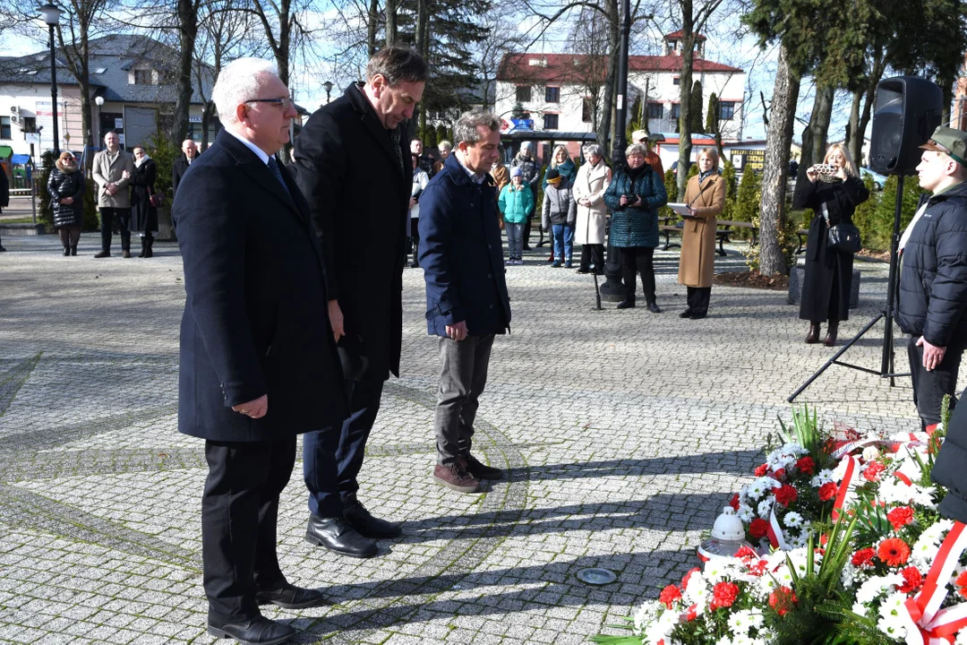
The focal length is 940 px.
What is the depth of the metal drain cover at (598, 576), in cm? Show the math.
Edges: (576, 576), (616, 576)
Actual size ≈ 17.4 cm
Size in pixels = 616 − 576 = 40 px
Depth = focal length × actual size / size in pixels = 940 × 17.4 / 40 = 408.9 cm
